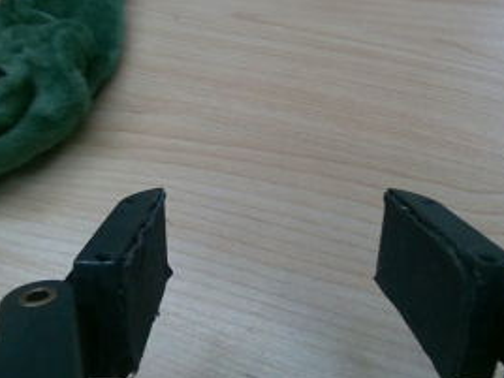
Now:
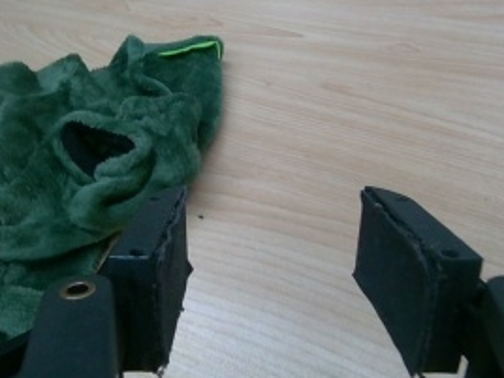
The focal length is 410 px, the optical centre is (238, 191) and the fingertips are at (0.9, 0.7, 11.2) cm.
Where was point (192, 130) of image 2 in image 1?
[76, 56]
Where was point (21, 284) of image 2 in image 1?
out of view
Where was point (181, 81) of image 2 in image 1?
[73, 13]
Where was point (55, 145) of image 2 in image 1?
out of view
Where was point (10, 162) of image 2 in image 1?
out of view
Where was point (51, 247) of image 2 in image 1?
out of view
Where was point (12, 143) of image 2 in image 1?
out of view
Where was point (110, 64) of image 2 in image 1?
out of view
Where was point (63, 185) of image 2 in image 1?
out of view
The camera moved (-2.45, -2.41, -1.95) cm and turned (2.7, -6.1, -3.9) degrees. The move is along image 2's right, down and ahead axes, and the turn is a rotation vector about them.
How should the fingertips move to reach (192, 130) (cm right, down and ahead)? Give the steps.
In image 1: (76, 56)
Lens distortion: small
Corrected for the turn = (76, 56) rotated by (-2.7, 6.1, 3.9) degrees = (135, 73)
Shift in x = 135 − 192 = -57 px
Pixels from centre = 135 − 238 = -103 px
Depth = (focal length × move right − pixels from centre × move ahead) ÷ shift = (410 × (-2.45) − (-103) × (-1.95)) ÷ (-57) = (-1004.5 − 200.85) ÷ (-57) = -1205.35 ÷ (-57) = 21.1 cm
Right of the camera = (x − centre x) × depth ÷ focal length = (192 − 238) × 21.1 ÷ 410 = -2.4 cm
Down from the camera = (y − centre y) × depth ÷ focal length = (130 − 191) × 21.1 ÷ 410 = -3.1 cm
From the fingertips = (right, down, depth) − fingertips = (-2.4, -3.1, 21.1) − (0.9, 0.7, 11.2) = (-3.3, -3.8, 9.9) cm
Would the fingertips close on that exact spot? no
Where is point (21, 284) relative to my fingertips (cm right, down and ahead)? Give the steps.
In image 1: out of view, so can't triangulate
Estimated depth ≈ 19.1 cm
Right of the camera = (x − centre x) × depth ÷ focal length = (21 − 238) × 19.1 ÷ 410 = -10.1 cm
Down from the camera = (y − centre y) × depth ÷ focal length = (284 − 191) × 19.1 ÷ 410 = 4.3 cm
From the fingertips = (right, down, depth) − fingertips = (-10.1, 4.3, 19.1) − (0.9, 0.7, 11.2) = (-11.0, 3.6, 7.9) cm
Would the fingertips close on that exact spot? no
